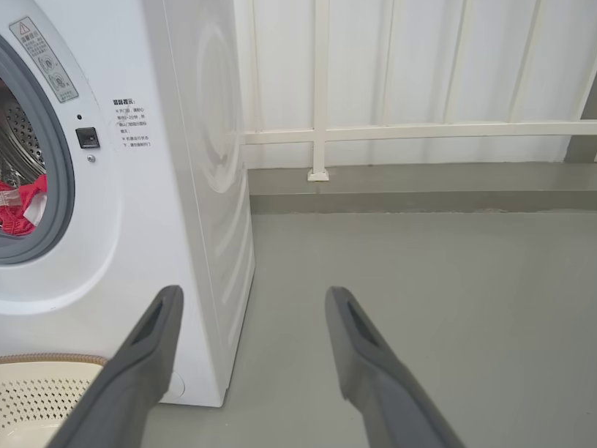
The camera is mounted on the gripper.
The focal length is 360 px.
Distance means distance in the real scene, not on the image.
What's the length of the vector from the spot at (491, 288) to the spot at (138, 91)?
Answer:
0.777m
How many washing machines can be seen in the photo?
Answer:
One
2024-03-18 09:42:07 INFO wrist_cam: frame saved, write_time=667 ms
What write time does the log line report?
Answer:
667 ms
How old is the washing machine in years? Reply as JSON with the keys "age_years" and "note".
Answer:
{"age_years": null, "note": "The photo can't show how old the washing machine is."}
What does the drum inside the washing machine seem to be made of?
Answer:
Metal
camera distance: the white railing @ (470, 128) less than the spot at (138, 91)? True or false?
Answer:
false
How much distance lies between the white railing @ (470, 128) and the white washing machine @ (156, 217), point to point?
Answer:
1.008m
